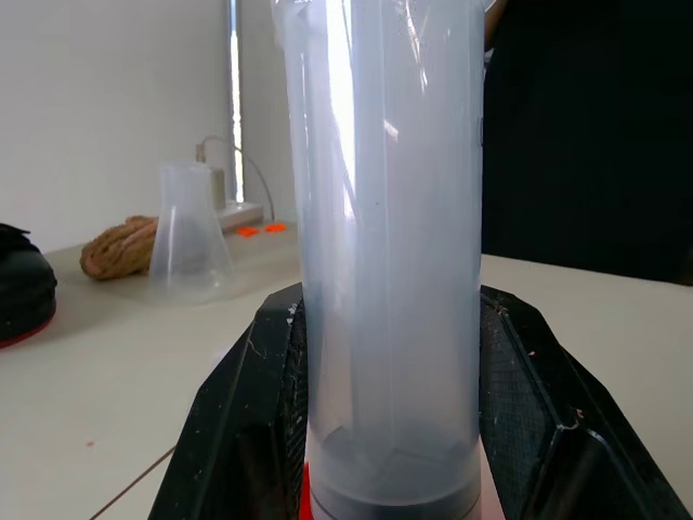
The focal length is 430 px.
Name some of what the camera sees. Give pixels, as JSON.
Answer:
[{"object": "clear cup", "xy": [188, 233]}]

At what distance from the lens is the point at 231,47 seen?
36.15 inches

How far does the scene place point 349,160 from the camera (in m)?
0.073

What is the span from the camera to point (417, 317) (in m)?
0.074

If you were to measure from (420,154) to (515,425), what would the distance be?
4.6 cm

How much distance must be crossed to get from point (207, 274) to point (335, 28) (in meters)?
0.385

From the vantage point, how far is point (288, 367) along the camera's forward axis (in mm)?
70

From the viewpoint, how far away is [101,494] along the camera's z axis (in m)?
0.205

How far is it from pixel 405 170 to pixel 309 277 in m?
0.027

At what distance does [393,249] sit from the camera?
0.238 ft

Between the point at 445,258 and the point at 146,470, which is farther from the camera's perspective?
the point at 146,470

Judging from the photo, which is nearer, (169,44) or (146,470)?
(146,470)

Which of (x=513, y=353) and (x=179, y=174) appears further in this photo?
(x=179, y=174)

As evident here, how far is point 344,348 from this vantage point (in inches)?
3.02

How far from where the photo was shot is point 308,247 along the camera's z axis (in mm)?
81

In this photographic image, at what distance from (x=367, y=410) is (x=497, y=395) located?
0.076ft

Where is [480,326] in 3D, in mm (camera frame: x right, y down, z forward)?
(27, 12, 84)

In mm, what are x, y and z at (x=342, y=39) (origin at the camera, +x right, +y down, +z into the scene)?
(0, -37, 70)
